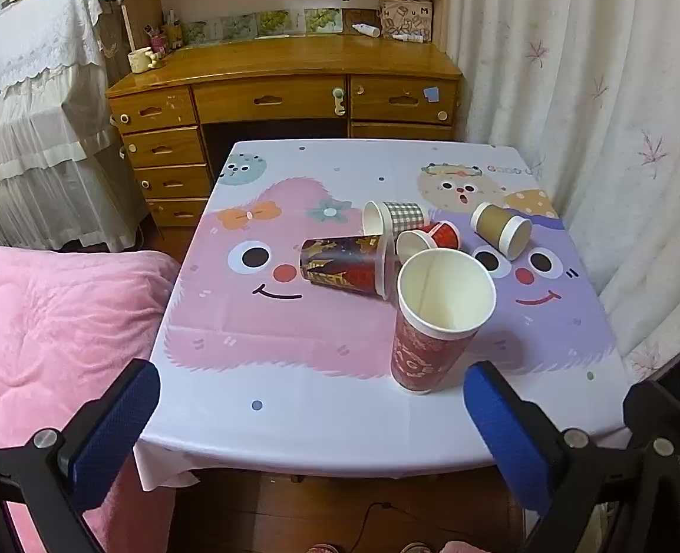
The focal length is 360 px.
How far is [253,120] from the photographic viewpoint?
1.183 metres

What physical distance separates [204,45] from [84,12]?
0.636 metres

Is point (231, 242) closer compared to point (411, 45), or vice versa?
point (231, 242)

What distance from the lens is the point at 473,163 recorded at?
31.11 inches

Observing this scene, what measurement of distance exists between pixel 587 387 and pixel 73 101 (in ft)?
5.782

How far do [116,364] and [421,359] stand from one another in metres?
0.597

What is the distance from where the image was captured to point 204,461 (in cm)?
41.3

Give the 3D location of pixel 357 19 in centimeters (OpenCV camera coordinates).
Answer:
(10.4, -117.1, 136.3)

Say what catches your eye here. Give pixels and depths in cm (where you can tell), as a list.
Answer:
- tall red paper cup [432, 333]: 30.7 cm
- checked cup [396, 218]: 55.8 cm
- red-orange cup [432, 239]
- worktop [299, 415]: 42.8 cm
- brown cup [499, 230]: 55.5 cm
- dark patterned cup [343, 265]: 49.9 cm

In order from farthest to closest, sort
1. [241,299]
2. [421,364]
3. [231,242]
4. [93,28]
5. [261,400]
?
1. [93,28]
2. [231,242]
3. [241,299]
4. [261,400]
5. [421,364]

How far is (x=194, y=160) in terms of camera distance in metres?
1.302

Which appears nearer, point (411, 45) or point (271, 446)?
point (271, 446)

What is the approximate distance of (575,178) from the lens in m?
0.642

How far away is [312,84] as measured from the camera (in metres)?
1.081

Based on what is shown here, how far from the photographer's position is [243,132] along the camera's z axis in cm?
124.5

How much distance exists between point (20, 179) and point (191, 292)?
59.76 inches

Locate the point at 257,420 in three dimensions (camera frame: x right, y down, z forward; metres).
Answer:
(-0.100, 0.182, 0.423)

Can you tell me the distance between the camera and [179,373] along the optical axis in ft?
1.499
